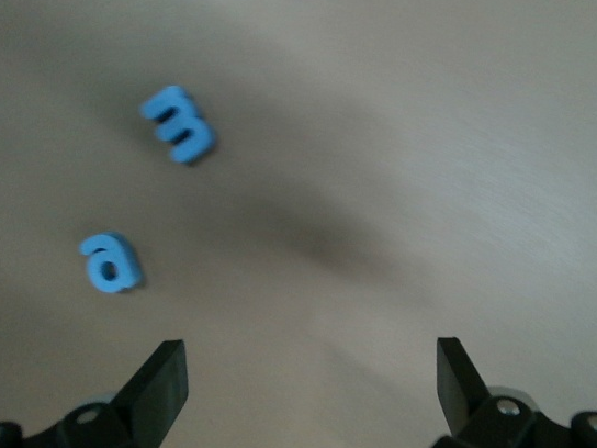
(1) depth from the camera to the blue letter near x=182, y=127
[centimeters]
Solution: 22.0 cm.
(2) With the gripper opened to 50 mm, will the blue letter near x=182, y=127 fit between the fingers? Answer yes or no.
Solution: Yes.
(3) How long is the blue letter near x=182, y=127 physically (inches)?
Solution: 1.5 in.
